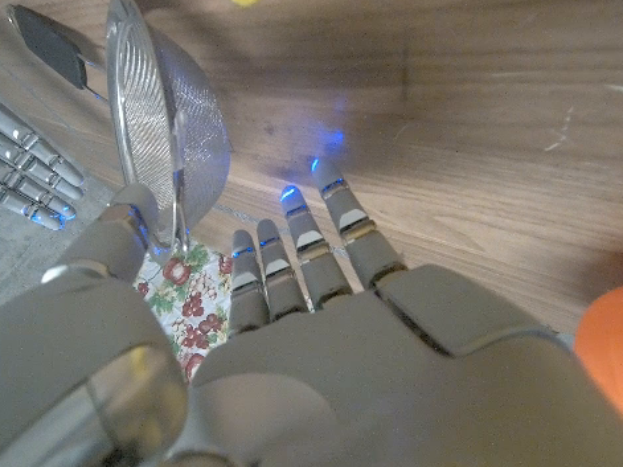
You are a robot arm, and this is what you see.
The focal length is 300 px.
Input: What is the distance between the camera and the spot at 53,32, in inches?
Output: 8.6 inches
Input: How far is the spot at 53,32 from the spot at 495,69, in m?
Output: 0.305 metres
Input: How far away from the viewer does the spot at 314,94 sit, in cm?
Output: 15.9 centimetres
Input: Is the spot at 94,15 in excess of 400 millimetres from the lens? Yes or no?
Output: No
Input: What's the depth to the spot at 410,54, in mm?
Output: 121 millimetres
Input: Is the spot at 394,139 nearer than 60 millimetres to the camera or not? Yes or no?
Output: No
